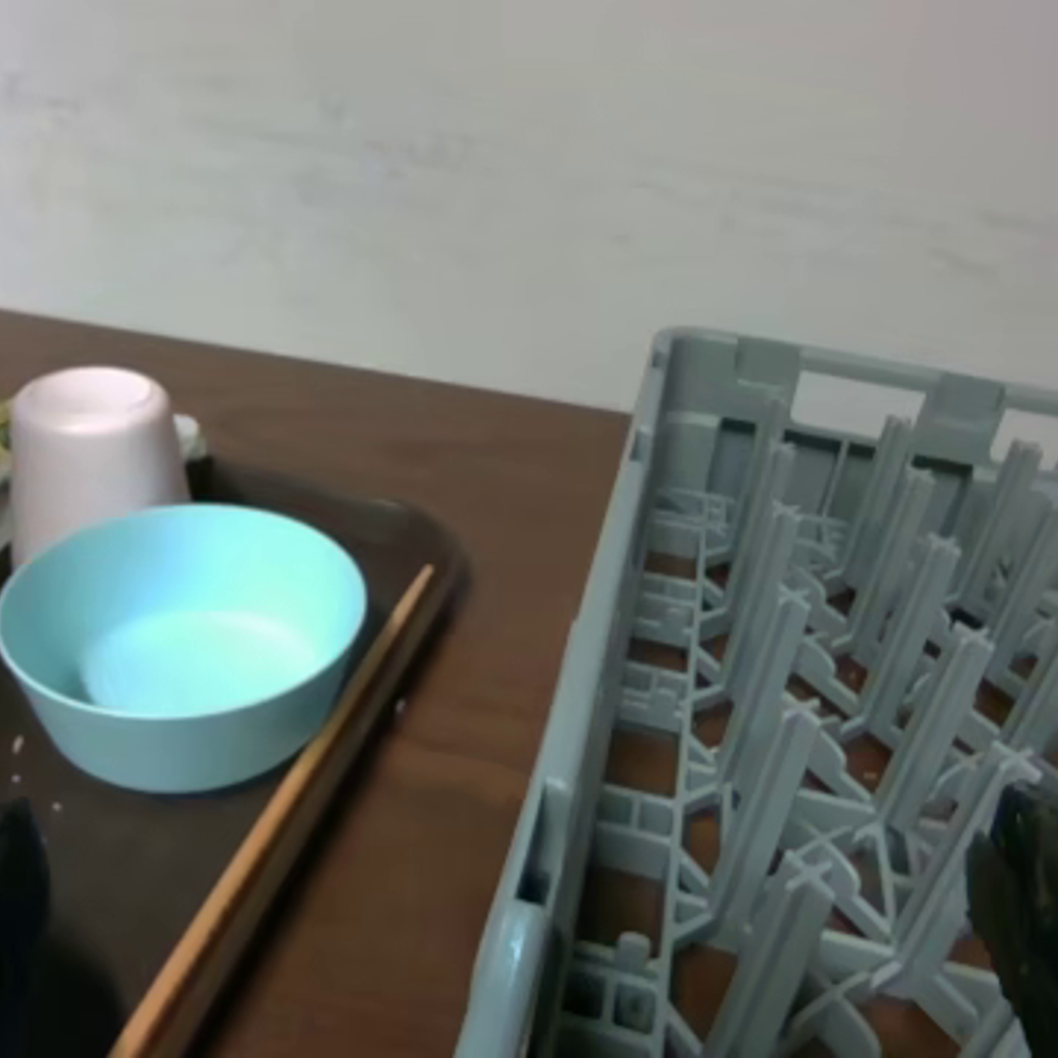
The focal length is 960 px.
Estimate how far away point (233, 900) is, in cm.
26.7
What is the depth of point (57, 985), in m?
0.244
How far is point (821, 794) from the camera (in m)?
0.311
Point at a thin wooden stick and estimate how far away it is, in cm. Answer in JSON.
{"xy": [180, 997], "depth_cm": 24.2}
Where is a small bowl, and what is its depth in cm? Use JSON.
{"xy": [180, 621], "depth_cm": 37.1}
